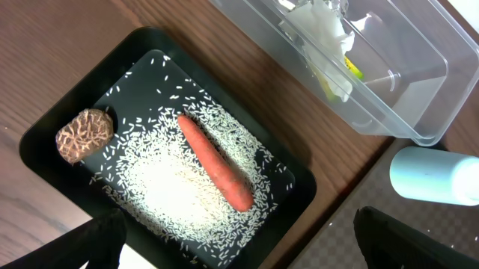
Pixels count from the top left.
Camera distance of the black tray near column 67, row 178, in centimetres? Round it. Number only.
26
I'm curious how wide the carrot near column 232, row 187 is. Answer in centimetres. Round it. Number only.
2
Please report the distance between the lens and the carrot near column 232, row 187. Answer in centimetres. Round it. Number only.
28
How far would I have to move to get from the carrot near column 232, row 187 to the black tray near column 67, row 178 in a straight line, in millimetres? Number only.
181
